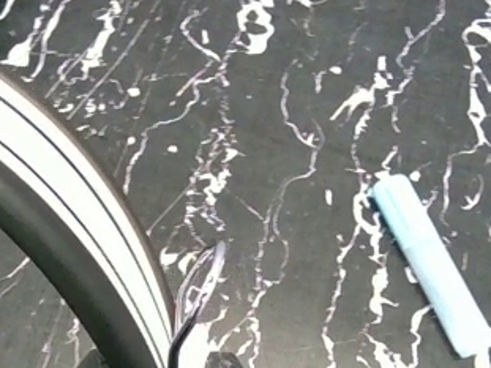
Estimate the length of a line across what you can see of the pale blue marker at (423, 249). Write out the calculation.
Physical span: about 11.8 cm
Opposite edges: (384, 176), (479, 351)
Span in the image = sqrt((479 - 384)^2 + (351 - 176)^2) = 199 px
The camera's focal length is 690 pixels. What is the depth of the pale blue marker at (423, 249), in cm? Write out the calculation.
Depth = focal length * physical span / span in the image = 690 * 11.8 / 199 = 40.9 cm
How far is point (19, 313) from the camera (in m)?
0.395
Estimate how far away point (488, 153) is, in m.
0.446
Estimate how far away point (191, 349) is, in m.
0.128
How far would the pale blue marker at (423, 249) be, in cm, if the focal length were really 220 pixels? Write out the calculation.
Depth = focal length * physical span / span in the image = 220 * 11.8 / 199 = 13.0 cm
